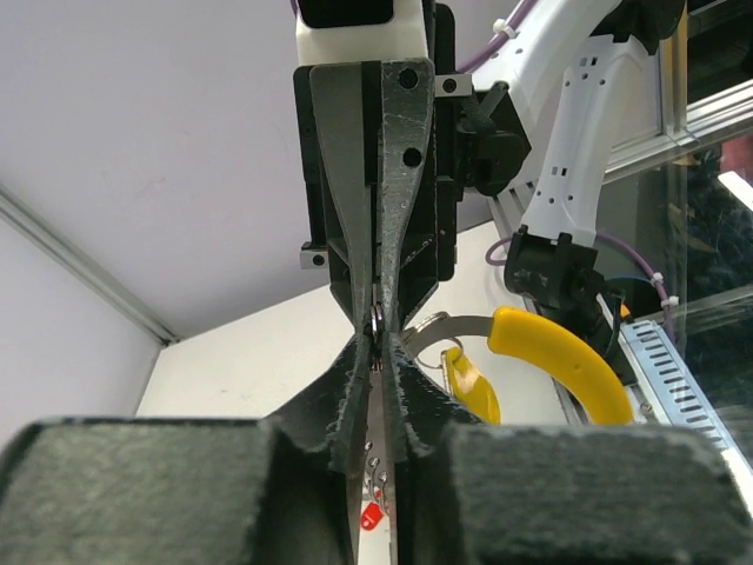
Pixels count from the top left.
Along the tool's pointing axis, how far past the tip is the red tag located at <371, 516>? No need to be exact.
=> 5 centimeters
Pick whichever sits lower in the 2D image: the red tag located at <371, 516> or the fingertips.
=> the red tag located at <371, 516>
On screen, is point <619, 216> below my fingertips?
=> no
